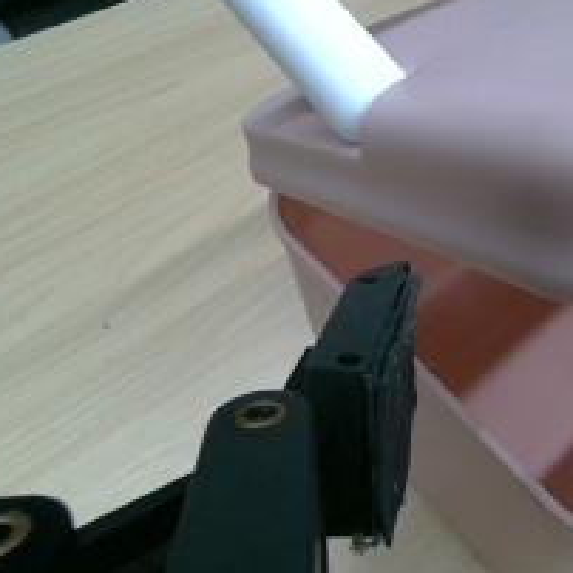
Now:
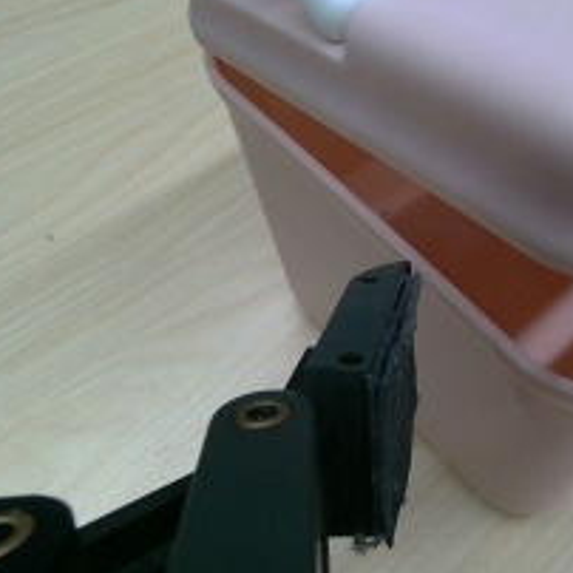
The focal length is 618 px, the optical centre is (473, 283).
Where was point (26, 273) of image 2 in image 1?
[85, 361]
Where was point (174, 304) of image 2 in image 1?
[220, 392]
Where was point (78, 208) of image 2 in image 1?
[130, 297]
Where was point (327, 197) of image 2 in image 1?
hidden
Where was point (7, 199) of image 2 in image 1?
[65, 288]
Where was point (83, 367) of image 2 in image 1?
[138, 453]
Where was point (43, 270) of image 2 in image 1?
[100, 358]
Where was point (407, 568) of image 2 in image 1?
out of view
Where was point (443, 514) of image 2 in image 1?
out of view
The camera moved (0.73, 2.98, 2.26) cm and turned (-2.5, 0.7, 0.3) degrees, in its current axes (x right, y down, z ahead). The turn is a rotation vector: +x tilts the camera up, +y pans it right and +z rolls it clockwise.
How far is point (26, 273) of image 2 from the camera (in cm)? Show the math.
Match in image 1: (85, 361)
Lens distortion: small
With the camera's turn undone = (85, 361) rotated by (2.5, -0.7, -0.3) degrees = (77, 336)
Parallax in y = 336 − 273 = 63 px
Pixels from centre = 336 − 283 = 53 px
Depth = (focal length × move down − pixels from centre × move ahead) ÷ parallax = (618 × 2.98 − 53 × 2.26) ÷ 63 = (1841.64 − 119.78) ÷ 63 = 1721.86 ÷ 63 = 27.3 cm
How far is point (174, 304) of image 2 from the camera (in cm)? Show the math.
Match in image 1: (220, 392)
Lens distortion: small
With the camera's turn undone = (220, 392) rotated by (2.5, -0.7, -0.3) degrees = (213, 366)
Parallax in y = 366 − 304 = 62 px
Pixels from centre = 366 − 283 = 83 px
Depth = (focal length × move down − pixels from centre × move ahead) ÷ parallax = (618 × 2.98 − 83 × 2.26) ÷ 62 = (1841.64 − 187.58) ÷ 62 = 1654.06 ÷ 62 = 26.7 cm
